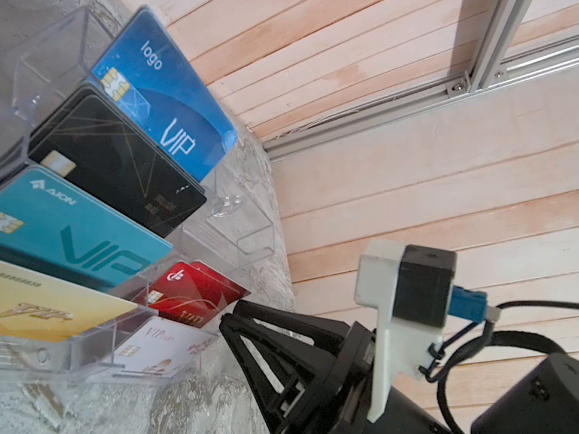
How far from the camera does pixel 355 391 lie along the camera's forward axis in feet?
0.798

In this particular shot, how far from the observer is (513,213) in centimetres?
77.4

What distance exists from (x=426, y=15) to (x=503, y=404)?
20.10 inches

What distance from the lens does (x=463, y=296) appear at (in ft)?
0.721

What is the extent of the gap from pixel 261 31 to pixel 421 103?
38.5cm

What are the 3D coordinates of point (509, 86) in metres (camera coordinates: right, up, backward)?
(0.369, 0.207, -0.793)

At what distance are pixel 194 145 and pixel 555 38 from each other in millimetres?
763

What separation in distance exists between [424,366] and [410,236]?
59.1 cm

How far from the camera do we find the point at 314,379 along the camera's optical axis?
237 millimetres

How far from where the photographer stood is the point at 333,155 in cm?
84.7

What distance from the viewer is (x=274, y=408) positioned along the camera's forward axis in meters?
0.259

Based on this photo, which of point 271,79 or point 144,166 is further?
point 271,79

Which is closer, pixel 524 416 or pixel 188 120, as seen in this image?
pixel 188 120

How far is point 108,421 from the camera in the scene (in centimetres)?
22.1

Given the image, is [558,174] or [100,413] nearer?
[100,413]

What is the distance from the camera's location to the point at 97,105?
130 mm

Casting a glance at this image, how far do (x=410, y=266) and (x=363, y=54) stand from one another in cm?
49.8

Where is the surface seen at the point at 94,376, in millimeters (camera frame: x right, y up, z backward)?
(-115, -88, -217)

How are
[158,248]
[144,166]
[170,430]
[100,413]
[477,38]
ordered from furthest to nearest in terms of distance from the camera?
1. [477,38]
2. [170,430]
3. [100,413]
4. [158,248]
5. [144,166]

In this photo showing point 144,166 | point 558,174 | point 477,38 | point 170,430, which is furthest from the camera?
point 558,174

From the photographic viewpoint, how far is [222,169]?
51.4cm

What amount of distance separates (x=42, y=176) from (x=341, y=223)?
2.398ft

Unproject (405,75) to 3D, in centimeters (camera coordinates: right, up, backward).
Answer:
(18.6, 22.1, -74.5)
